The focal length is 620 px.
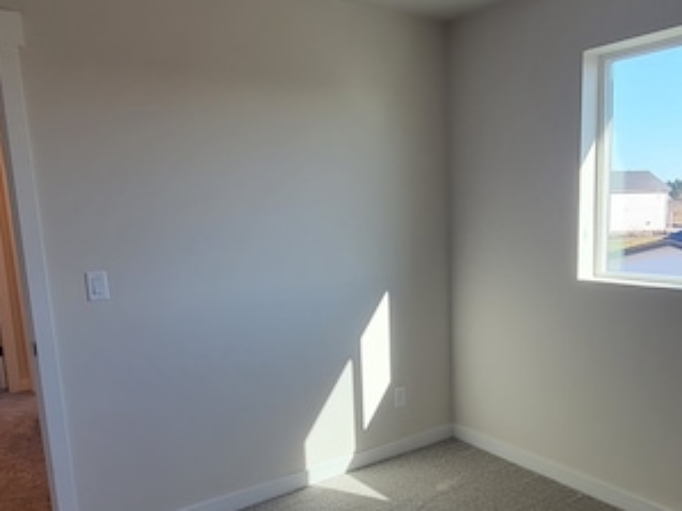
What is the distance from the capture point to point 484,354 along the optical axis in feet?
11.7

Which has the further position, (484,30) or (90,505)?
(484,30)

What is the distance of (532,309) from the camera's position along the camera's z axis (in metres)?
3.20

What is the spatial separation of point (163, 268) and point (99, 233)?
29 centimetres

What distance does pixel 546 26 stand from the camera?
9.97 ft

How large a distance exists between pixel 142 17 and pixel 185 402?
1658 mm

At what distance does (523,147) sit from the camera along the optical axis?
126 inches

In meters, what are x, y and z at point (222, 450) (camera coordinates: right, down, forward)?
(-0.56, 0.95, 3.00)

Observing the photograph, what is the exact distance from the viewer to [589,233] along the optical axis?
2966 mm

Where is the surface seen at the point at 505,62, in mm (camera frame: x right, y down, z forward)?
(869, -983, 3273)

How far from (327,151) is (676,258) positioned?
1.73 m

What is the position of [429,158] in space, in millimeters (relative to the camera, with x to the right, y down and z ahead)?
(527, -537, 3592)

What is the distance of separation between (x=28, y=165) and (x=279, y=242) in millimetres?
1091

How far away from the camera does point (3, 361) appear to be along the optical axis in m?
5.44

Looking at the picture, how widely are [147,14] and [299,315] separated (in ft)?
4.87

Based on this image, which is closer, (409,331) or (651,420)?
(651,420)

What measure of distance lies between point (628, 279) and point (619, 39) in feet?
3.48

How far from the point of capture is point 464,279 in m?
3.65

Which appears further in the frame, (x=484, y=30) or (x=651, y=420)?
(x=484, y=30)

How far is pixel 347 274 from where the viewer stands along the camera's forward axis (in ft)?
10.9

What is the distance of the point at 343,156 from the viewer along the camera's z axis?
3270 millimetres

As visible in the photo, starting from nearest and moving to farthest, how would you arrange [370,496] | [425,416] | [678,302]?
[678,302], [370,496], [425,416]

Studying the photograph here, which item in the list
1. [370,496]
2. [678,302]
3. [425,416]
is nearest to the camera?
[678,302]
